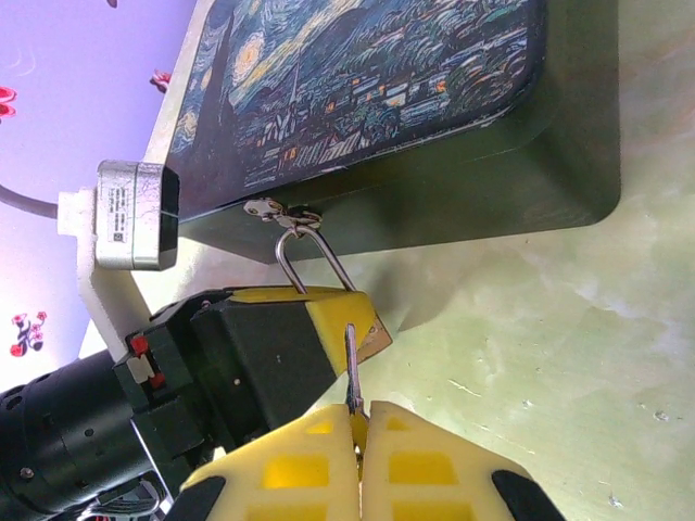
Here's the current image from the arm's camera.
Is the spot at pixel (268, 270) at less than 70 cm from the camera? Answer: yes
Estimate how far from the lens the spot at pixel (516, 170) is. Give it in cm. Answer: roughly 13.0 cm
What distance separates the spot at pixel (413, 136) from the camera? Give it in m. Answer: roughly 0.123 m
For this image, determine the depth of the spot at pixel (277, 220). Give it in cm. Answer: roughly 20.1 cm
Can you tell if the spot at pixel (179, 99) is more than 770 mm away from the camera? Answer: no
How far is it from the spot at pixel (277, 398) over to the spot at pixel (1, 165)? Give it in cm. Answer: roughly 64.5 cm
